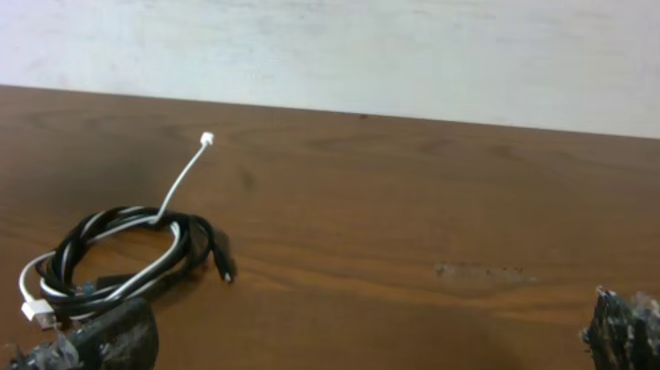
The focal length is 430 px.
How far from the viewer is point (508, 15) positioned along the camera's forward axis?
50.5 cm

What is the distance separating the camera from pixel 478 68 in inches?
21.37

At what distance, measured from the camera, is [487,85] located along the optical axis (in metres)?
0.551

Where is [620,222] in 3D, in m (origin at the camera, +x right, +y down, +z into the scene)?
(0.273, 0.036, 0.384)

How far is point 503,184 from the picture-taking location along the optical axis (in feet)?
1.456

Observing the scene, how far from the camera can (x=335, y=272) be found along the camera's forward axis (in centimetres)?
34.2

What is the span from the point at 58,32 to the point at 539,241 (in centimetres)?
68.1

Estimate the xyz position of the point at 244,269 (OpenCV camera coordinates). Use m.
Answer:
(-0.067, 0.067, 0.349)

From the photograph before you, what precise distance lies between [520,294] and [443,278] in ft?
0.192

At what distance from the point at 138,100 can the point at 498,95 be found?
511mm

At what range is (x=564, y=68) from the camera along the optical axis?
519mm

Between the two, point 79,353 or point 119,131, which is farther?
point 119,131

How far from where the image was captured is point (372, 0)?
0.528 m

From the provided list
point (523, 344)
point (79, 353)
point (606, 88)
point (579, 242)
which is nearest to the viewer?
point (79, 353)

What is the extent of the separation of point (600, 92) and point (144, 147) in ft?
1.860

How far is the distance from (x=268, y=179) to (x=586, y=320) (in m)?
0.317

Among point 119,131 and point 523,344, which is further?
point 119,131

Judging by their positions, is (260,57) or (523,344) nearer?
(523,344)

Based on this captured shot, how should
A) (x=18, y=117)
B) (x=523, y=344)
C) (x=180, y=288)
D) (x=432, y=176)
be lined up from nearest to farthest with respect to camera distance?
1. (x=523, y=344)
2. (x=180, y=288)
3. (x=432, y=176)
4. (x=18, y=117)

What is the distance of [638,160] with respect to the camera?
1.588ft

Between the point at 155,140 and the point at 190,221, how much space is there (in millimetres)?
215

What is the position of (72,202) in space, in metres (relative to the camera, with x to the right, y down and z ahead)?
(-0.246, 0.017, 0.434)

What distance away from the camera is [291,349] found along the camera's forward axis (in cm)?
28.4
